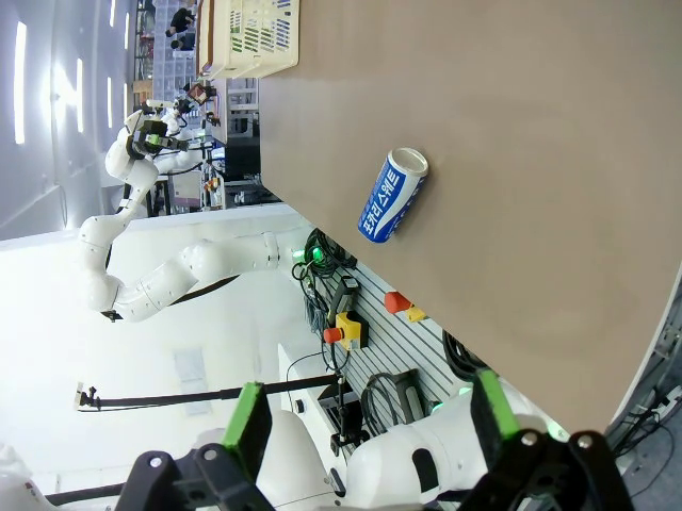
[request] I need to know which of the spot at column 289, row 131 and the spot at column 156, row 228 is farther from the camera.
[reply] The spot at column 156, row 228.
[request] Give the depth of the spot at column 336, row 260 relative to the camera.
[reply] ~1024mm.
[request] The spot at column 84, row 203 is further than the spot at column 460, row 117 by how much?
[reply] ~4346mm.
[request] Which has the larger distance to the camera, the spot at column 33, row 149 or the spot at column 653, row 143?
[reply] The spot at column 33, row 149.
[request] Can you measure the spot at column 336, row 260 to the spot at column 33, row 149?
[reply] ~3868mm.
